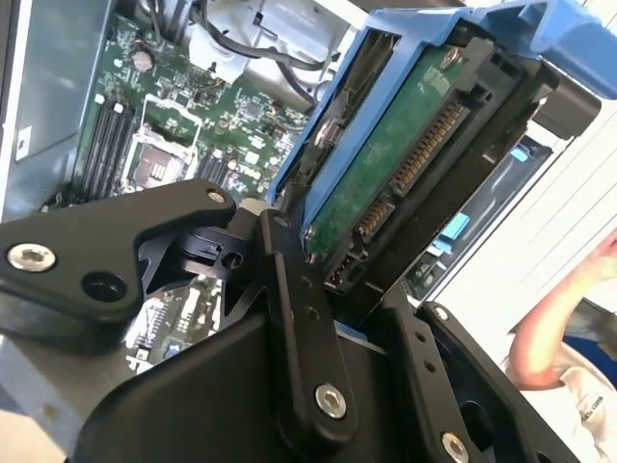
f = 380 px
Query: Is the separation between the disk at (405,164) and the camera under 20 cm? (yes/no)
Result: Yes
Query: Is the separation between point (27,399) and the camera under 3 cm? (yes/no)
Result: No
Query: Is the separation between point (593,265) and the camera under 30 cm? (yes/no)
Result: No
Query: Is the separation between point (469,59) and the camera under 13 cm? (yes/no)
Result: Yes
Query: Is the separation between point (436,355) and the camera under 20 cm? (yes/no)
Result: Yes
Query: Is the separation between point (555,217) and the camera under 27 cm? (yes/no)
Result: No
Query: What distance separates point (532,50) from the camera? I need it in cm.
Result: 7.0 cm
